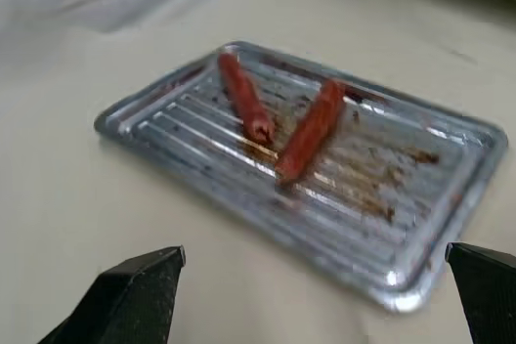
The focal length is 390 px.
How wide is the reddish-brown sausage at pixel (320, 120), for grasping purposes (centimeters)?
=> ~1.7 cm
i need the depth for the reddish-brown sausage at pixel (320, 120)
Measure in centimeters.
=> ~23.8 cm
